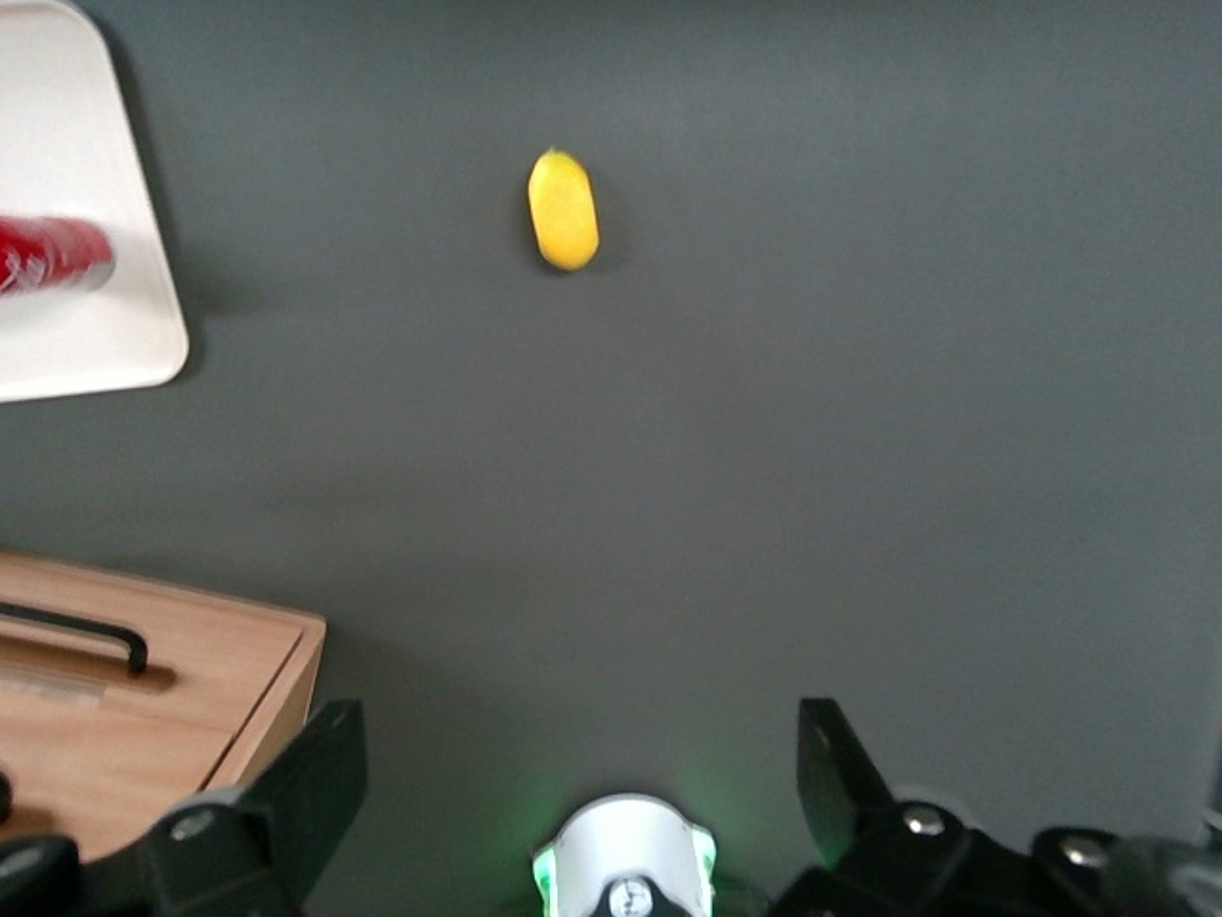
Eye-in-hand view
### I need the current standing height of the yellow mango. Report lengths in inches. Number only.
1.6

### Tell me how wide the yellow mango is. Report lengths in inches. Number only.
1.9

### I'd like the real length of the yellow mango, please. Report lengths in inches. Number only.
3.5

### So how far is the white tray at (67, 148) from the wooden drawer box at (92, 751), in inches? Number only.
16.5

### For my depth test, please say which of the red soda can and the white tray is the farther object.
white tray

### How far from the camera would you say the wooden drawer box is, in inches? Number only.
18.2

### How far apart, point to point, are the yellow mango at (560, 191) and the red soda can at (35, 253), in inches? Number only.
13.1

